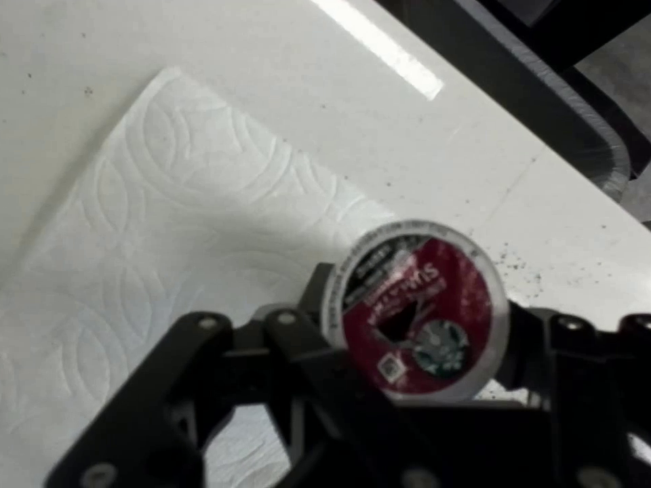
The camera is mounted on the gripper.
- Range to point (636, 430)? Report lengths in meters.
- 0.122m
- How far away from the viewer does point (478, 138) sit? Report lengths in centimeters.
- 19.3cm
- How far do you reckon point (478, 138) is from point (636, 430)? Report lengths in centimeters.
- 11.1cm
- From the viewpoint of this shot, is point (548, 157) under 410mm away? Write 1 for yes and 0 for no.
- 1
